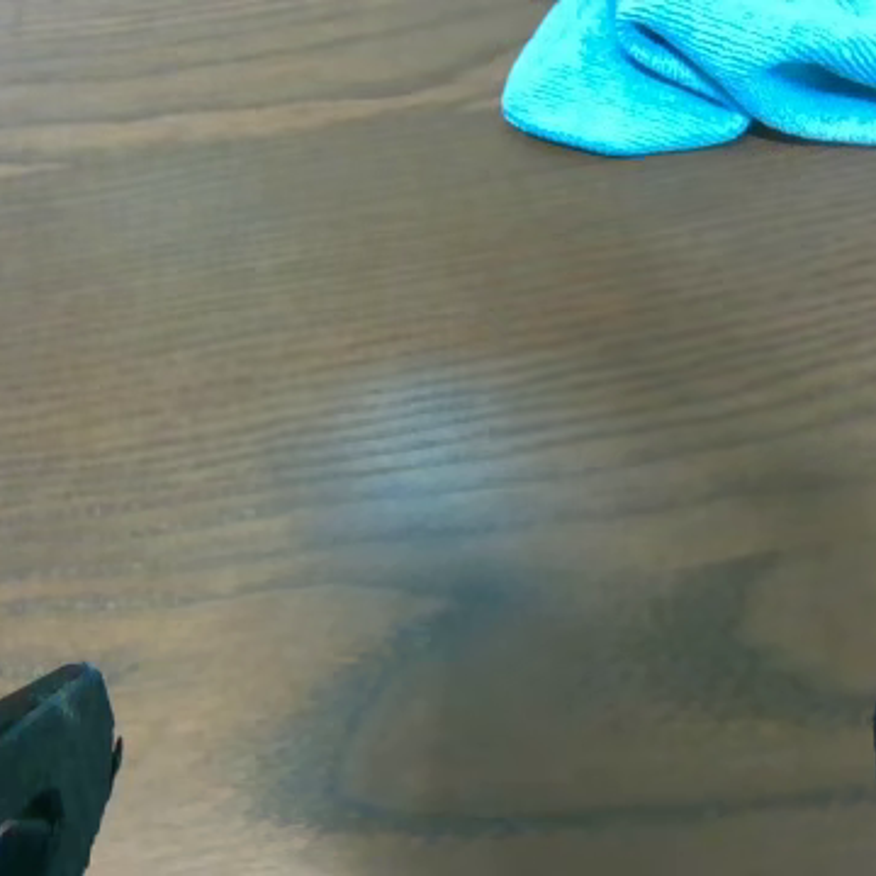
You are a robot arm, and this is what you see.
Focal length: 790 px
How distant is the blue cloth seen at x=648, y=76 from the gripper fingertips? Roughly is fine.
=> About 231 mm
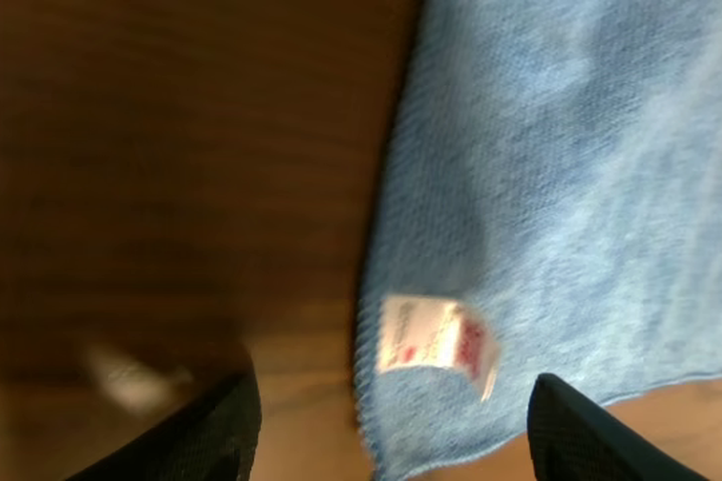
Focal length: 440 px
How distant is the blue cloth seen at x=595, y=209 from the gripper fingertips? Roughly is fine.
=> About 90 mm
